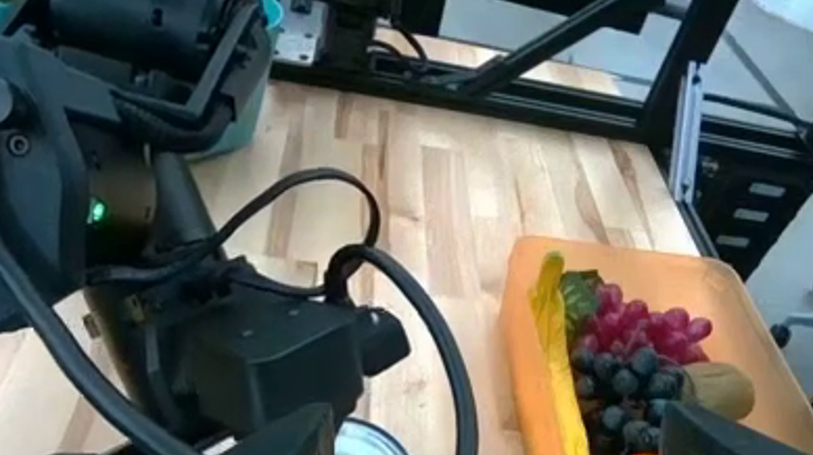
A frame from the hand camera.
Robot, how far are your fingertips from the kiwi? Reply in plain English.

The gap between the jaw tips and the kiwi is about 396 mm.

